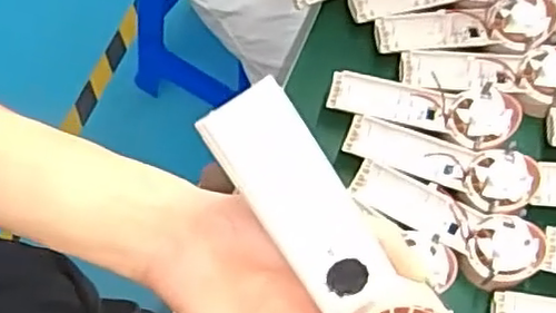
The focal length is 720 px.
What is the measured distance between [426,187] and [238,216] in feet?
1.142

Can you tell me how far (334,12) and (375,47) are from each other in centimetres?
6.0

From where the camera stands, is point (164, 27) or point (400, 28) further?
point (164, 27)

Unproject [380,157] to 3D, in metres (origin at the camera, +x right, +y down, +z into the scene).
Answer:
(0.096, 0.001, 0.680)

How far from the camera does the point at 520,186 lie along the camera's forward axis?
647 millimetres

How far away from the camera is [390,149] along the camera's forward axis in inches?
26.90

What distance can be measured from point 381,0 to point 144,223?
1.583 ft

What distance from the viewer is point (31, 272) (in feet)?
1.493

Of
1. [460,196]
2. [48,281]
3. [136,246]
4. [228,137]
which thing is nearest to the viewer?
[228,137]

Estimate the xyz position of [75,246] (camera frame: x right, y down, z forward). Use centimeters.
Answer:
(-10.0, 4.4, 35.0)

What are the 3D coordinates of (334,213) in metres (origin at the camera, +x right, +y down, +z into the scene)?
(0.026, 0.027, 0.336)

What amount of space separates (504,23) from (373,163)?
0.206 m

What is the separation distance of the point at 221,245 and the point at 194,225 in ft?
0.056

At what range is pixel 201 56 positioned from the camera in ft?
5.024

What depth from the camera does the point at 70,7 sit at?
2.372 metres

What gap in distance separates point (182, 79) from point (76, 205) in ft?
4.022

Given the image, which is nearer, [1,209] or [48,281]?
[1,209]

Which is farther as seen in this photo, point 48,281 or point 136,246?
point 48,281

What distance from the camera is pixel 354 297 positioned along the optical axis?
34.0cm

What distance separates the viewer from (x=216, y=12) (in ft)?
3.418

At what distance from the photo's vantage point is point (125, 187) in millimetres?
359

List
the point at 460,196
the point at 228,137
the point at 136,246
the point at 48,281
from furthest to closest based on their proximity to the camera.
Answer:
the point at 460,196 > the point at 48,281 > the point at 136,246 > the point at 228,137

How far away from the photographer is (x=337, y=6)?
766mm
